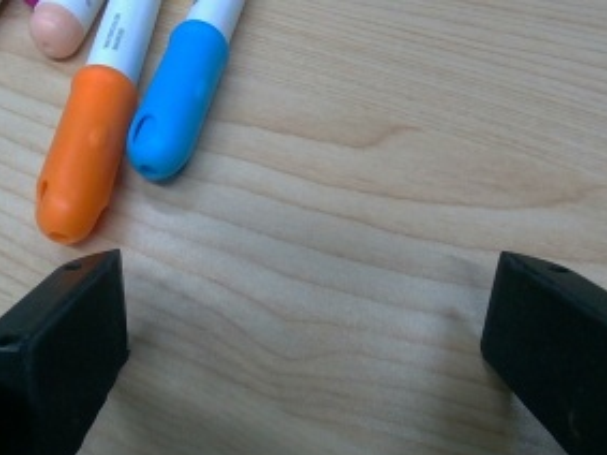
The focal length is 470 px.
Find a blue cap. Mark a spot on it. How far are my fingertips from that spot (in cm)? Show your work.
Where the fingertips would meet: at (295, 284), depth: about 11.2 cm
Blue cap: at (172, 112), depth: about 11.5 cm
Ahead = object depth - fingertip depth = 11.5 - 11.2 = 0.3 cm
Right of the fingertips: about -3.0 cm
Down from the fingertips: about -4.2 cm
Total distance = sqrt(ahead^2 + right^2 + down^2) = sqrt(0.3^2 + (-3.0)^2 + (-4.2)^2) = 5.2 cm
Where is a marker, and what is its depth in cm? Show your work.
Location: (84, 155)
Edges: (64, 108), (128, 127)
Size in the image = sqrt((128 - 64)^2 + (127 - 108)^2) = 67 px
Actual size: about 1.6 cm
Distance = focal length * actual size / size in the image = 470 * 1.6 / 67 = 11.2 cm
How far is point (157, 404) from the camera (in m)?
0.098
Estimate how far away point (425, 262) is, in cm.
11.2
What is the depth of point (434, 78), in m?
0.141
